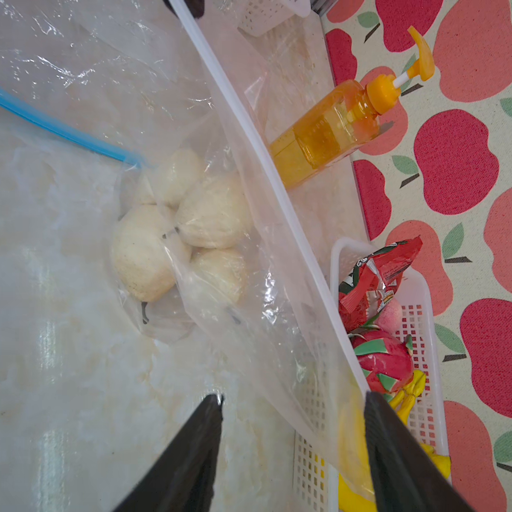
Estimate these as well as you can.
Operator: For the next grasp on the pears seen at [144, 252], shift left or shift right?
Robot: Left.
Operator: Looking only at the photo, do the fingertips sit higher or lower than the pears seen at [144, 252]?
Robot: Lower.
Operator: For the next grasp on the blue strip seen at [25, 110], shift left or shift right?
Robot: Left.
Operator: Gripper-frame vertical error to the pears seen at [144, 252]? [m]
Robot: Down by 0.031 m.
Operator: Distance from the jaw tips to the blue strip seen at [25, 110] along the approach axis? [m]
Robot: ~0.233 m.
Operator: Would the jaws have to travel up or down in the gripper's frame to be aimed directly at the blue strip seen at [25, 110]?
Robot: Up.
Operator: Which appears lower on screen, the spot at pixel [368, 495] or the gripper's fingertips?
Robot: The spot at pixel [368, 495].
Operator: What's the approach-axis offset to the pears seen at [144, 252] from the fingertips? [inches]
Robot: ~6.4 in.
